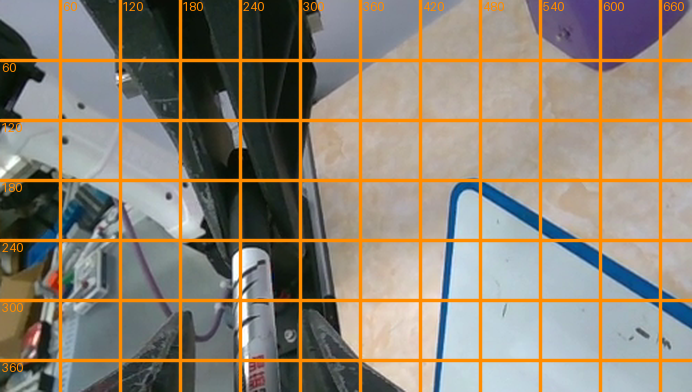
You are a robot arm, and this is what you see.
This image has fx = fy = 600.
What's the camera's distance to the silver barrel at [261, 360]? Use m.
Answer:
About 0.131m.
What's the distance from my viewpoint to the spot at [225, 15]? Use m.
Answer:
About 0.163m.
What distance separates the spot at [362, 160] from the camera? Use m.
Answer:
About 0.699m.
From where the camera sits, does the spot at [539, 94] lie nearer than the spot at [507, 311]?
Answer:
No.
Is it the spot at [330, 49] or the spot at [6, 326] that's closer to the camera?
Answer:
The spot at [330, 49].
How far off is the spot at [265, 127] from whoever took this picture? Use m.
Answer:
About 0.172m.
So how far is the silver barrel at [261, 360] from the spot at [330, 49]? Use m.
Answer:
About 0.735m.
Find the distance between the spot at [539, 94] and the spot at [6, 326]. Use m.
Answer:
About 2.239m.
